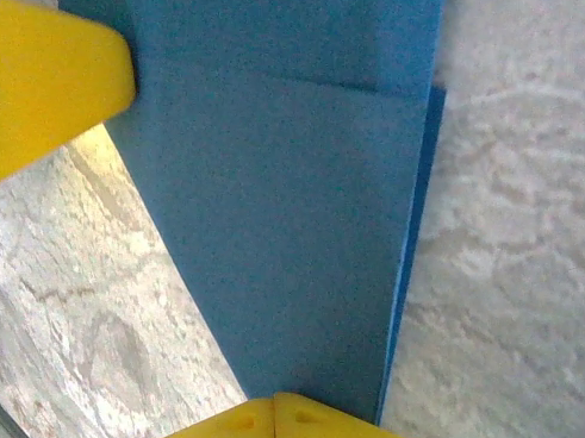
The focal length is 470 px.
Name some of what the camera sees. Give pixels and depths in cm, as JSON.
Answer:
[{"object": "paper", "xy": [292, 195], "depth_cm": 7.9}]

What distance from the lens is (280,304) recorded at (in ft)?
0.28

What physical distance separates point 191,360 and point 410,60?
8.1 cm

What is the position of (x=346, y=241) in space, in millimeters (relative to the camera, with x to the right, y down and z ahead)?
(8, 4, 74)

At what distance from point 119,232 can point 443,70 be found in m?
0.09

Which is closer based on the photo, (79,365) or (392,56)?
(392,56)

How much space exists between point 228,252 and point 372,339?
0.03 m

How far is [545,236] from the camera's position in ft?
0.20

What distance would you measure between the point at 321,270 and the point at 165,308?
1.96 inches

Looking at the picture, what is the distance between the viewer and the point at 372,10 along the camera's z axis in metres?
0.07

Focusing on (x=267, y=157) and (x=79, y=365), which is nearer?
(x=267, y=157)

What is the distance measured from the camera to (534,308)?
0.06 m

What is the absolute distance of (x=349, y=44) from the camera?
0.07 m

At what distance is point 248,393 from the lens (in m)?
0.10

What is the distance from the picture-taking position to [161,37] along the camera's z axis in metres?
0.09

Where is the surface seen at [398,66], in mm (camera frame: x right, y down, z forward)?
(14, -21, 65)

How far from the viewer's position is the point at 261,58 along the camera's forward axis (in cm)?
7.8

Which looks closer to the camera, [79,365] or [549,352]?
[549,352]
